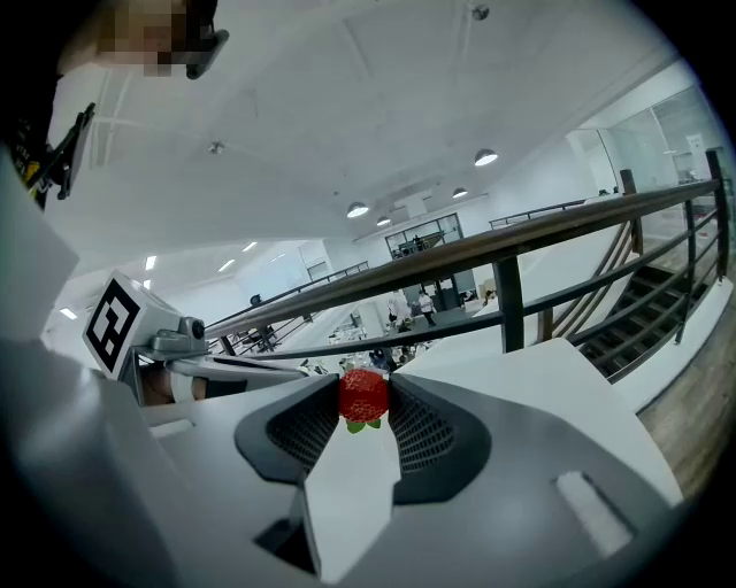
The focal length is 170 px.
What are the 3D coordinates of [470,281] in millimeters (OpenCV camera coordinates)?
(4726, -385, 7408)

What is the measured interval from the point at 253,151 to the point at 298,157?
89.8 centimetres

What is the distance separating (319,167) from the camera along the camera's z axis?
3.270m

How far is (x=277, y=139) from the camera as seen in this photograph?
7.061ft

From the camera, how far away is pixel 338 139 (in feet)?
8.889

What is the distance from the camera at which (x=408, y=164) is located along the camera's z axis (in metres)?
4.220

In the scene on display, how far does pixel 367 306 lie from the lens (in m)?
8.106

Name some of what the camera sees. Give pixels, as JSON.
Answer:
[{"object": "strawberry", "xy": [365, 394]}]

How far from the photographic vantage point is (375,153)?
343.5 centimetres

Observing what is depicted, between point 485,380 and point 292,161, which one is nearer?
point 485,380

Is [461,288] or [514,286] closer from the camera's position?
[514,286]

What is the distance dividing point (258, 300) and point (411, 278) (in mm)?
3361

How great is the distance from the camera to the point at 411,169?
4480mm

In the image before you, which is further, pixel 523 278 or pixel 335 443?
pixel 523 278

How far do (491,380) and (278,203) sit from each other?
4504mm

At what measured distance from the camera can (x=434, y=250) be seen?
0.406 metres

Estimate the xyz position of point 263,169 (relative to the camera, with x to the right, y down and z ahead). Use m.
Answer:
(-2.026, -2.327, 2.633)

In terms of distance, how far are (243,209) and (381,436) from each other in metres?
3.889
